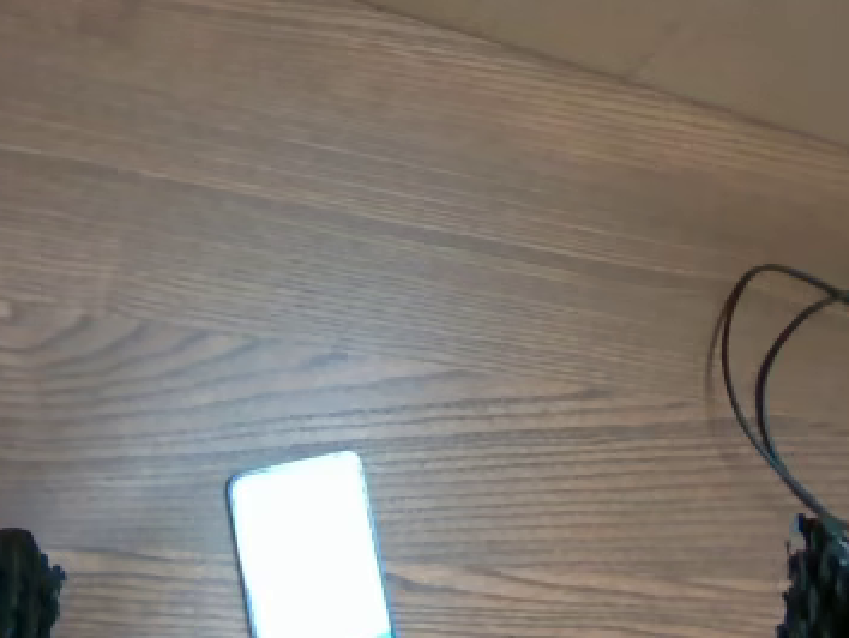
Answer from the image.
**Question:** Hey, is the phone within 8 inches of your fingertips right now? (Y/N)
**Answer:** N

